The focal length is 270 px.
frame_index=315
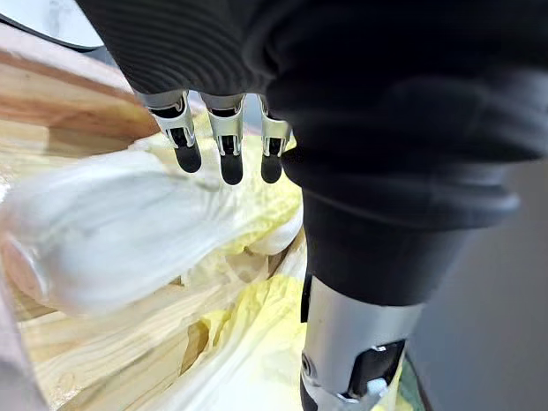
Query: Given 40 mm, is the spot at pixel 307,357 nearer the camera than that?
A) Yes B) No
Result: B)
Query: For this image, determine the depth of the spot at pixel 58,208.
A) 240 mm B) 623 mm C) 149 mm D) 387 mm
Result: C)
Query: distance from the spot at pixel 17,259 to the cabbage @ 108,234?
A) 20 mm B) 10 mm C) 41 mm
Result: C)
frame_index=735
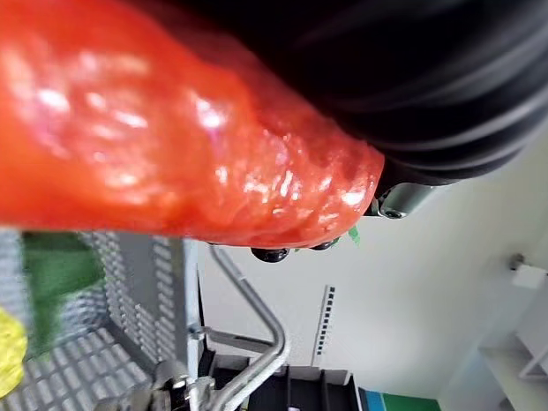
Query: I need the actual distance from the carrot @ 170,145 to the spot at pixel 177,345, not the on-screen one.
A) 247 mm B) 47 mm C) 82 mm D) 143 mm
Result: A)
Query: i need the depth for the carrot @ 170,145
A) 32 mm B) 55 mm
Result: B)
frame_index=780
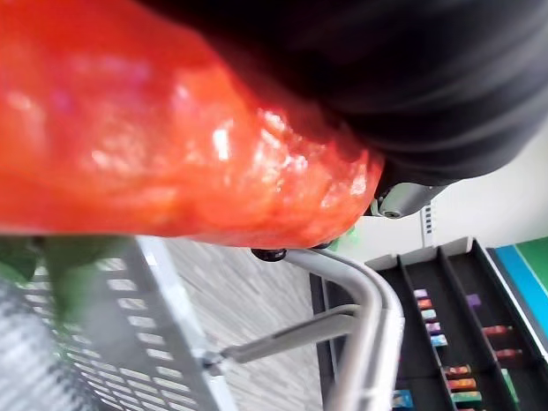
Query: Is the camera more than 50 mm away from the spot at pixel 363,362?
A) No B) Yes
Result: B)
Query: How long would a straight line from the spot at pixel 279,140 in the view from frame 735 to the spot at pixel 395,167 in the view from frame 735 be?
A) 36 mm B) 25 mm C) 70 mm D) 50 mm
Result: A)
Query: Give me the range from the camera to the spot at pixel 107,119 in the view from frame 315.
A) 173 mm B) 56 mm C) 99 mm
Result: A)
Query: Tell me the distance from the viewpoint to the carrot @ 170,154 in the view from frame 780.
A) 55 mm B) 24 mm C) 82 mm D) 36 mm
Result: A)
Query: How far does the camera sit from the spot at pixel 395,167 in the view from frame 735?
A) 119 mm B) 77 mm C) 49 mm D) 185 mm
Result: B)
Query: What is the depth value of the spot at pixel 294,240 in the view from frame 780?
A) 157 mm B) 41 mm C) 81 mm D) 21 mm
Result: C)
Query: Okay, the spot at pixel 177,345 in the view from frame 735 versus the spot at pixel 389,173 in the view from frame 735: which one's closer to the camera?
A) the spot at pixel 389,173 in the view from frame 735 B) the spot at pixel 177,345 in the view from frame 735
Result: A)
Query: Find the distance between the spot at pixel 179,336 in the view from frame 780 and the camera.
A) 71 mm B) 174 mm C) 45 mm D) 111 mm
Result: B)
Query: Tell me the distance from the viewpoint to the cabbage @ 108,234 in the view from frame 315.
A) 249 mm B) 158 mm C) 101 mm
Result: B)
